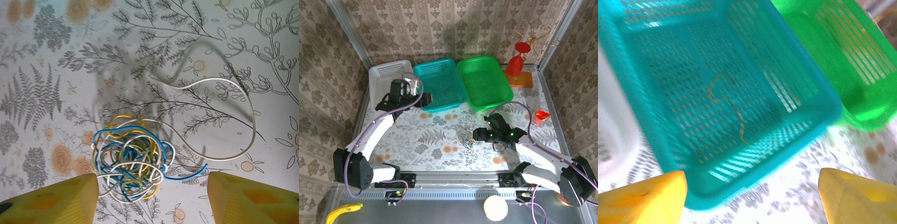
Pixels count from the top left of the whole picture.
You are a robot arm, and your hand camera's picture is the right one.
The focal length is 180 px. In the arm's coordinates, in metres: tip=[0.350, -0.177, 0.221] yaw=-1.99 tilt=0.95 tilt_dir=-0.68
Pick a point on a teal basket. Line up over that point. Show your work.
Teal basket: pixel (714, 191)
Spot straight below the gripper: (717, 188)
Gap right in the image ≈ -0.002 m
Gap up in the image ≈ -0.002 m
Image right, in the arm's axes = (cos(yaw), sin(yaw)) = (cos(-1.99), sin(-1.99)) = (-0.407, -0.913)
Image up, in the arm's axes = (-sin(yaw), cos(yaw)) = (0.913, -0.407)
Move = gap right × image right + gap up × image up = -0.002 × (-0.407, -0.913) + (-0.002) × (0.913, -0.407) = (-0.001, 0.003) m
Goal = tip + move = (0.350, -0.177) + (-0.001, 0.003) = (0.349, -0.174) m
Length of the move = √((-0.001)² + 0.003²) = 0.003 m
Lined up already (within 0.02 m)? 0.003 < 0.02, so yes
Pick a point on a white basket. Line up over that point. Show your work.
White basket: pixel (612, 131)
Spot straight below the gripper: (717, 188)
Gap right in the image ≈ -0.137 m
Gap up in the image ≈ 0.078 m
Image right, in the arm's axes = (cos(yaw), sin(yaw)) = (cos(-1.99), sin(-1.99)) = (-0.407, -0.913)
Image up, in the arm's axes = (-sin(yaw), cos(yaw)) = (0.913, -0.407)
Move = gap right × image right + gap up × image up = -0.137 × (-0.407, -0.913) + 0.078 × (0.913, -0.407) = (0.127, 0.093) m
Goal = tip + move = (0.350, -0.177) + (0.127, 0.093) = (0.477, -0.084) m
Length of the move = √(0.127² + 0.093²) = 0.157 m
Lined up already (within 0.02 m)? 0.157 ≥ 0.02, so no
